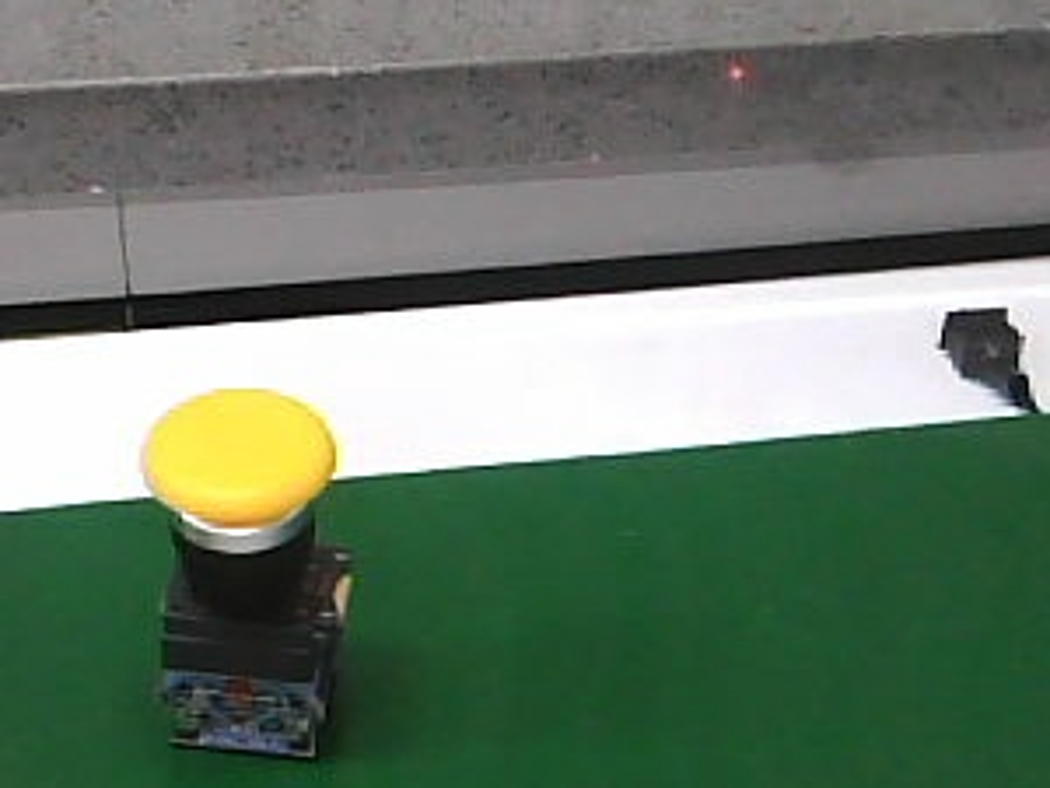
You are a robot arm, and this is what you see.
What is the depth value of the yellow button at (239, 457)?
318mm.

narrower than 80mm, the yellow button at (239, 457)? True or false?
True.

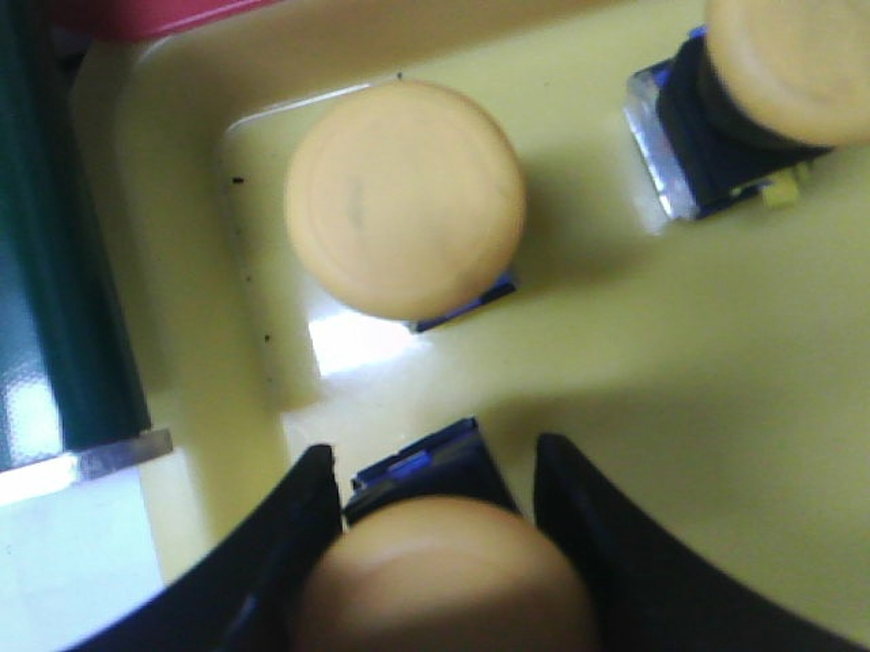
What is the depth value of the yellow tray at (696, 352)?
169mm.

